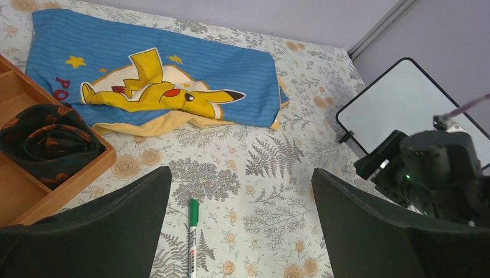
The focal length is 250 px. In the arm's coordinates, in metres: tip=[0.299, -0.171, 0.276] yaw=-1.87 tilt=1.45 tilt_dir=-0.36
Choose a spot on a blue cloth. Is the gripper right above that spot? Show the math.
Blue cloth: pixel (231, 76)
Where the gripper would land: (169, 245)
Gap right in the picture ≈ 0.072 m
Gap up in the picture ≈ 0.343 m
Picture right, in the arm's axes = (cos(yaw), sin(yaw)) = (cos(-1.87), sin(-1.87)) = (-0.295, -0.956)
Picture up, in the arm's axes = (-sin(yaw), cos(yaw)) = (0.956, -0.295)
Move = gap right × picture right + gap up × picture up = 0.072 × (-0.295, -0.956) + 0.343 × (0.956, -0.295) = (0.307, -0.170) m
New position = tip + move = (0.299, -0.171) + (0.307, -0.170) = (0.606, -0.341) m
Distance to move = √(0.307² + (-0.170)²) = 0.351 m
Lined up (within 0.02 m)? 0.351 ≥ 0.02, so no
